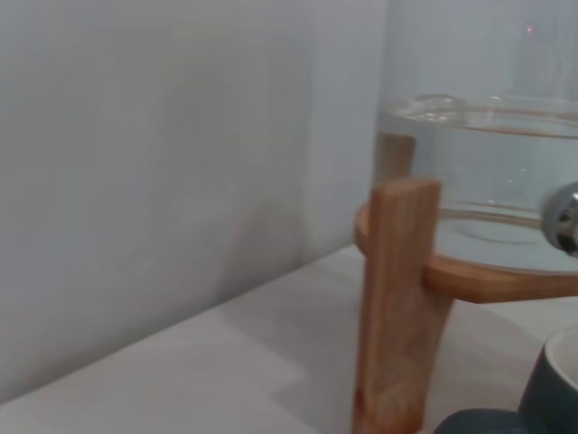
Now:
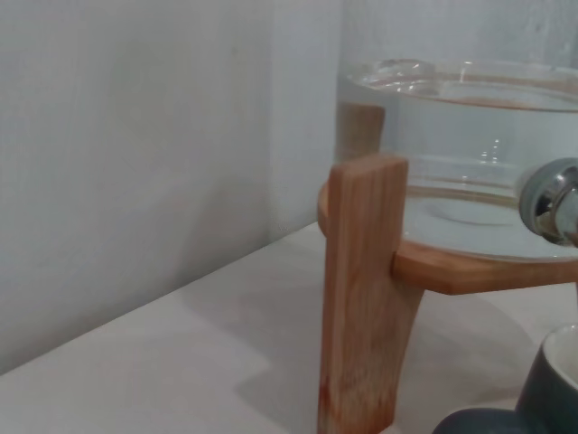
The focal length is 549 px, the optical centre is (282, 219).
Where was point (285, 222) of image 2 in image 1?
[317, 247]
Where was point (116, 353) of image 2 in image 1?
[163, 360]
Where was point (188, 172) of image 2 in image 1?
[231, 195]
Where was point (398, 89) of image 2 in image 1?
[431, 119]
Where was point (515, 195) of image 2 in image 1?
[537, 215]
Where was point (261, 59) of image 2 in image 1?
[300, 94]
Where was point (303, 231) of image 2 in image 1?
[335, 255]
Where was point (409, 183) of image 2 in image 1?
[440, 205]
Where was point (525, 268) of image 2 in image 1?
[547, 281]
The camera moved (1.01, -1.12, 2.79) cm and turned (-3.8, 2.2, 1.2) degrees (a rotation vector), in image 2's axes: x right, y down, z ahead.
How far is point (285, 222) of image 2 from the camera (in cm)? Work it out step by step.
Same point in image 1: (317, 247)
Lens distortion: small
Corrected for the turn = (317, 247) rotated by (3.8, -2.2, -1.2) degrees = (296, 210)
Disparity in y = 210 − 222 = -12 px
Pixels from centre = 210 − 219 = -9 px
Depth = (focal length × move down − pixels from centre × move ahead) / disparity = (549 × (-1.12) − (-9) × 2.79) / (-12) = (-614.88 − (-25.11)) / (-12) = -589.77 / (-12) = 49.1 cm
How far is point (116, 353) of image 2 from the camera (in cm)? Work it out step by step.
Same point in image 1: (163, 360)
Lens distortion: small
Corrected for the turn = (163, 360) rotated by (3.8, -2.2, -1.2) degrees = (145, 326)
Disparity in x = 145 − 116 = 29 px
Pixels from centre = 145 − 282 = -137 px
Depth = (focal length × move right − pixels from centre × move ahead) / disparity = (549 × 1.01 − (-137) × 2.79) / 29 = (554.49 − (-382.23)) / 29 = 936.72 / 29 = 32.3 cm
